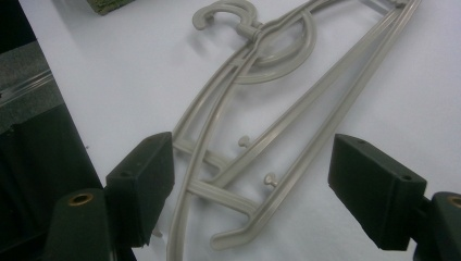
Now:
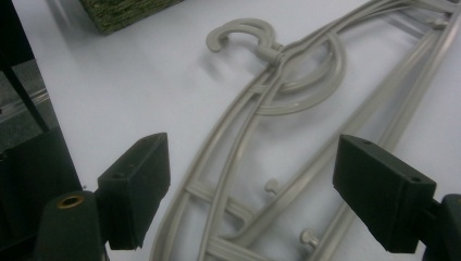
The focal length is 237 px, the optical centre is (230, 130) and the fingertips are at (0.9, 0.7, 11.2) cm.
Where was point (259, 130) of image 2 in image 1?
[236, 97]
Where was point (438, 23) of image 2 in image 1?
[400, 2]
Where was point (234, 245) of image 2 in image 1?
[211, 185]
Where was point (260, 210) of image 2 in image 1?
[233, 160]
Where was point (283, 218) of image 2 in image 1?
[252, 166]
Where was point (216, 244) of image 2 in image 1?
[196, 185]
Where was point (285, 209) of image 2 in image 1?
[253, 158]
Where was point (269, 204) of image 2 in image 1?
[240, 156]
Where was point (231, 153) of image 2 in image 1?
[210, 115]
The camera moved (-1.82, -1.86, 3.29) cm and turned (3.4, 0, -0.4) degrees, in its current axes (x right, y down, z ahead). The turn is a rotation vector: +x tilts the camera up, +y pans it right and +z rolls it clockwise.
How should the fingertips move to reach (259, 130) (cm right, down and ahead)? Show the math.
Match in image 1: (236, 97)
Lens distortion: small
Without the rotation = (236, 97) rotated by (-3.4, 0, 0.4) degrees = (236, 111)
Shift in x = 236 - 259 = -23 px
Pixels from centre = 236 - 230 = 6 px
Depth = (focal length * move right - pixels from centre * move ahead) / shift = (237 * (-1.82) - 6 * 3.29) / (-23) = (-431.34 - 19.74) / (-23) = -451.08 / (-23) = 19.6 cm
Right of the camera = (x - centre x) * depth / focal length = (259 - 230) * 19.6 / 237 = 2.4 cm
Down from the camera = (y - centre y) * depth / focal length = (130 - 130) * 19.6 / 237 = 0.0 cm
Offset = (right, down, depth) - fingertips = (2.4, 0.0, 19.6) - (0.9, 0.7, 11.2) = (1.5, -0.7, 8.4) cm
Would closing now pinch that exact spot? no
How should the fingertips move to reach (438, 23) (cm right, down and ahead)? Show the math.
Match in image 1: (400, 2)
Lens distortion: small
Without the rotation = (400, 2) rotated by (-3.4, 0, 0.4) degrees = (396, 21)
Shift in x = 396 - 438 = -42 px
Pixels from centre = 396 - 230 = 166 px
Depth = (focal length * move right - pixels from centre * move ahead) / shift = (237 * (-1.82) - 166 * 3.29) / (-42) = (-431.34 - 546.14) / (-42) = -977.48 / (-42) = 23.3 cm
Right of the camera: about 20.7 cm
Down from the camera: about -10.6 cm
Offset = (right, down, depth) - fingertips = (20.7, -10.6, 23.3) - (0.9, 0.7, 11.2) = (19.8, -11.3, 12.1) cm
Would closing now pinch that exact spot? no
